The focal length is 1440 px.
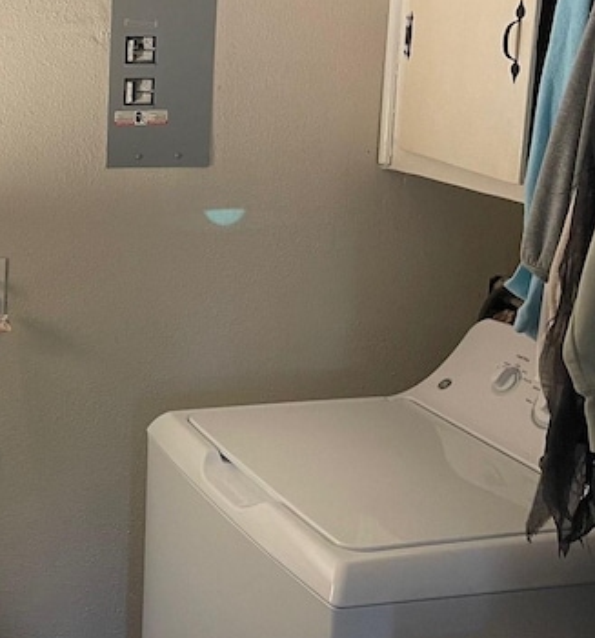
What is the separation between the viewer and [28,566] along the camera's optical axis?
237 centimetres

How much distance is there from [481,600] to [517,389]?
1.58 feet

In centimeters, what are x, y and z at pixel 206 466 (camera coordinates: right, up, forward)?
(-13, -21, 206)

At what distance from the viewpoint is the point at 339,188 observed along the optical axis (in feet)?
8.02

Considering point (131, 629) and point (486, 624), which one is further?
point (131, 629)

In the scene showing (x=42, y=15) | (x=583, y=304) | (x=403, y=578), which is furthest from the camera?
(x=42, y=15)

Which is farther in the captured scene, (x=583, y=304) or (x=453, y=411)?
(x=453, y=411)

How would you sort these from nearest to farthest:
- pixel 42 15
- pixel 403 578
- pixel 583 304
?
pixel 583 304 → pixel 403 578 → pixel 42 15

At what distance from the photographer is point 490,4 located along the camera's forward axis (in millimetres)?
2026

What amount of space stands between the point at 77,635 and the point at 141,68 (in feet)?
3.11

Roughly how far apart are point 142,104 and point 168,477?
23.3 inches

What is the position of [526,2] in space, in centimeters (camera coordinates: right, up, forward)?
(30, 42, 192)

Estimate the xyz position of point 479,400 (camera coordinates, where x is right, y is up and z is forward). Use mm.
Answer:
(278, -124, 2244)

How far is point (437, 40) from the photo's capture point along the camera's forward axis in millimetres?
2212

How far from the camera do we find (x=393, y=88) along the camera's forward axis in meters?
2.41

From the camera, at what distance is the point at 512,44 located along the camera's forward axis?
195cm

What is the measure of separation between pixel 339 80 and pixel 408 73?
130 mm

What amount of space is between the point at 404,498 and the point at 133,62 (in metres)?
0.83

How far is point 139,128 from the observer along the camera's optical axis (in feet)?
7.50

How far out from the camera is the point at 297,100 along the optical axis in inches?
93.9

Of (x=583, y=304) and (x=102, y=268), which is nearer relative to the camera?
(x=583, y=304)

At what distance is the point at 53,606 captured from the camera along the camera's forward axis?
7.87 feet

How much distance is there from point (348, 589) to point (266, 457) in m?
0.39
